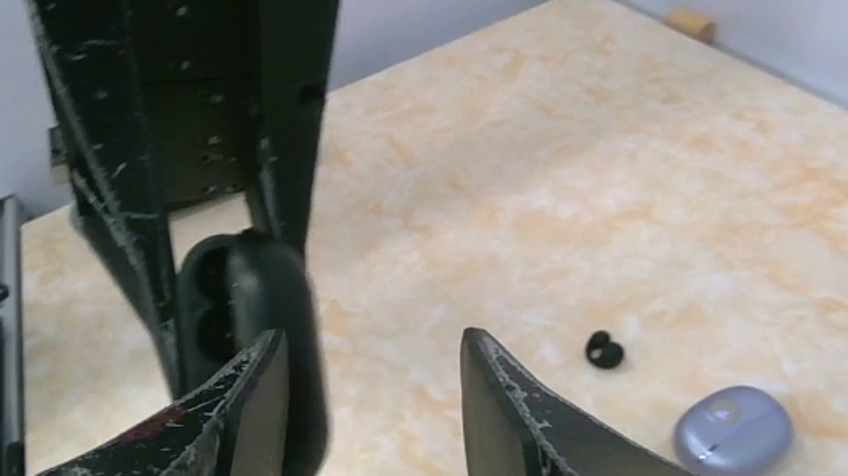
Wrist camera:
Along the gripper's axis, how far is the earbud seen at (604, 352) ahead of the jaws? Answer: 6 in
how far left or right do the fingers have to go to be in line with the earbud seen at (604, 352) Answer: right by 5 in
